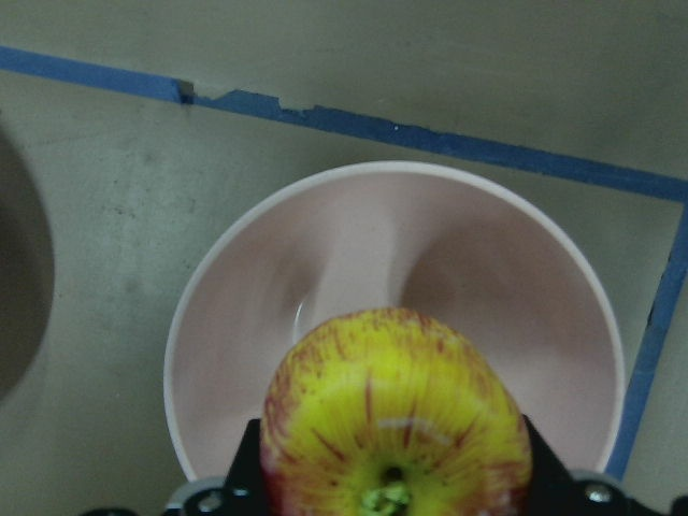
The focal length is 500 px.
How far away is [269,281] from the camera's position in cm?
20.8

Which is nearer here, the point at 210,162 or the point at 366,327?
the point at 366,327

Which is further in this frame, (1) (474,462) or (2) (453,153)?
(2) (453,153)

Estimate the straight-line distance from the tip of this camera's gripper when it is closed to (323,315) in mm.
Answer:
79

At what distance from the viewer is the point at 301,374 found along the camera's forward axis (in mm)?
120

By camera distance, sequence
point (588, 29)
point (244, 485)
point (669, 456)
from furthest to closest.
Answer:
point (669, 456) → point (588, 29) → point (244, 485)

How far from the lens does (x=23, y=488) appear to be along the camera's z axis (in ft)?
0.818

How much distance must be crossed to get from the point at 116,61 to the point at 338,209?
119 millimetres

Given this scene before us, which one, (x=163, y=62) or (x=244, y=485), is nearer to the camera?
(x=244, y=485)

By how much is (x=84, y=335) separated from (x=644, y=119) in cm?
27.1

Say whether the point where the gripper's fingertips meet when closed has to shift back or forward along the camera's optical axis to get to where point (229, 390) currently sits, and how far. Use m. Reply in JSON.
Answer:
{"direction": "forward", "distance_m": 0.035}

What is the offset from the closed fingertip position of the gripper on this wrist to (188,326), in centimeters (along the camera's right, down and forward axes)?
(-6.5, -3.5, 0.6)

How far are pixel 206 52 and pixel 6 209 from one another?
0.386ft

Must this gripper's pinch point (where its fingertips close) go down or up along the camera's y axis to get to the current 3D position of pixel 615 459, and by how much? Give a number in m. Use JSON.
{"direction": "down", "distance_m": 0.037}

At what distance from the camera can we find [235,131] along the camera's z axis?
8.64 inches

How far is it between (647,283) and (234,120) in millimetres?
197

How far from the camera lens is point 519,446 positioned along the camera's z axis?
0.398 ft

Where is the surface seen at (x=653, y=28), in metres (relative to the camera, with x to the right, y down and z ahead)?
(0.127, -0.095, 0.206)

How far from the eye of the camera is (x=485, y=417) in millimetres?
120

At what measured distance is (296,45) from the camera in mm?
213

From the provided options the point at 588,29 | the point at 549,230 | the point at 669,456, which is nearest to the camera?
the point at 549,230

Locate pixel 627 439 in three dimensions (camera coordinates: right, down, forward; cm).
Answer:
(13.1, 8.6, 23.3)

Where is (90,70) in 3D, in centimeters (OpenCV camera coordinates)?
(-11.3, -8.2, 21.8)

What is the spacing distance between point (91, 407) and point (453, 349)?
194mm

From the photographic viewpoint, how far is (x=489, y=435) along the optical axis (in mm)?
119

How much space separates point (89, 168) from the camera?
0.224m

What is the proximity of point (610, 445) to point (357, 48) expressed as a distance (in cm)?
17.9
